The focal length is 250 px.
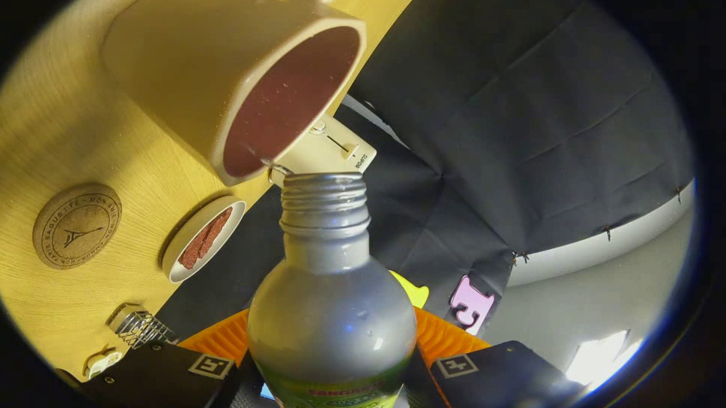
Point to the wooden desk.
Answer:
[46,135]

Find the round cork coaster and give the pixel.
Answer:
(77, 226)

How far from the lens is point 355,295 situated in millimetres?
76

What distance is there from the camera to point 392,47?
2.375ft

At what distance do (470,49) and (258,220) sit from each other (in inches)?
37.68

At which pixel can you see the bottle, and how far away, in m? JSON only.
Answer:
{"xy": [330, 316], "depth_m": 0.070}

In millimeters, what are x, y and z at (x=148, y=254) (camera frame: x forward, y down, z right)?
(209, 71, -256)

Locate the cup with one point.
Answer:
(234, 68)

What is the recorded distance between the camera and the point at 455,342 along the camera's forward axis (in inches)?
3.40

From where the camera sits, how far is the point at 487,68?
65.7cm

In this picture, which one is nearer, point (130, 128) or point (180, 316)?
point (130, 128)

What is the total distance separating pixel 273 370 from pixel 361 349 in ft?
0.120

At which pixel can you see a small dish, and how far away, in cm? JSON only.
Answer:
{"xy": [204, 238], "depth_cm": 30.4}

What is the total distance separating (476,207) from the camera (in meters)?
1.147

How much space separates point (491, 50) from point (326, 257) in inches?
36.77

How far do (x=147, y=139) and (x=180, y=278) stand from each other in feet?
0.900

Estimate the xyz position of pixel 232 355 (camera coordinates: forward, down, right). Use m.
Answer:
(0.070, 0.070, -0.049)

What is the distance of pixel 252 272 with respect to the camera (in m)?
0.609

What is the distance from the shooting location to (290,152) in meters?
0.409

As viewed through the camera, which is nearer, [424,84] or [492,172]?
[424,84]

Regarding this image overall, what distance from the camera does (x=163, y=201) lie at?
0.186 meters

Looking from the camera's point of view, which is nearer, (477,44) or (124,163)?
(124,163)
